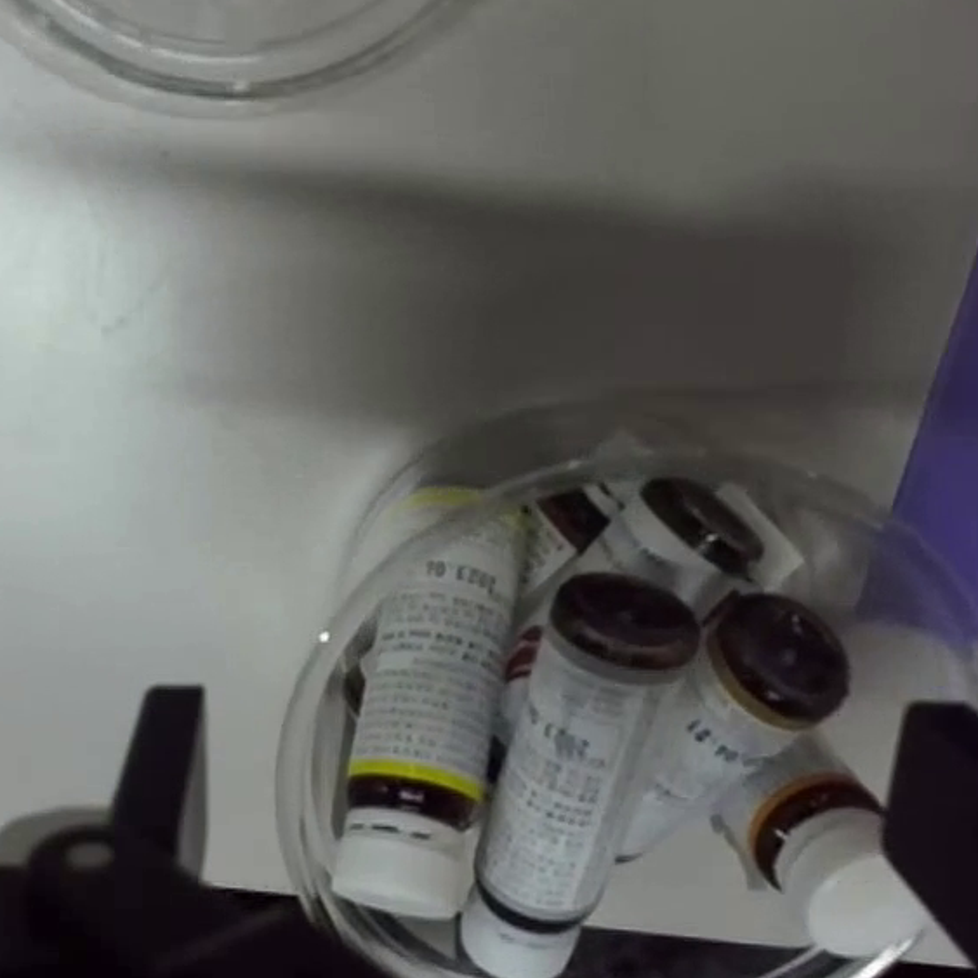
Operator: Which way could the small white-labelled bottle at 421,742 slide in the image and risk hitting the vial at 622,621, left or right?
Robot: Right
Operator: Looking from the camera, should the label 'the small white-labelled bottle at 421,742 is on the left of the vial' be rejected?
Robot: No
